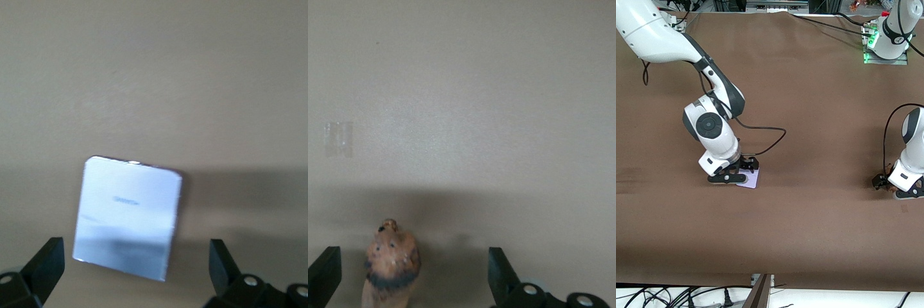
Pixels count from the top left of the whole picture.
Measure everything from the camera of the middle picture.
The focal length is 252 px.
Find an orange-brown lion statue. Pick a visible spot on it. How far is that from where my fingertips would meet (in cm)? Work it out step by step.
Where the fingertips would meet: at (415, 252), depth ≈ 16.4 cm
Orange-brown lion statue: at (391, 265), depth ≈ 13.3 cm
Ahead = object depth − fingertip depth = 13.3 − 16.4 = -3.1 cm
Right of the fingertips ≈ -1.1 cm
Down from the fingertips ≈ -0.5 cm
Distance = √(ahead² + right² + down²) = √((-3.1)² + (-1.1)² + (-0.5)²) = 3.3 cm
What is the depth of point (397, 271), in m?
0.134
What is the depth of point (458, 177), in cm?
20.3
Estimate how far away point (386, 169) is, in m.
0.203
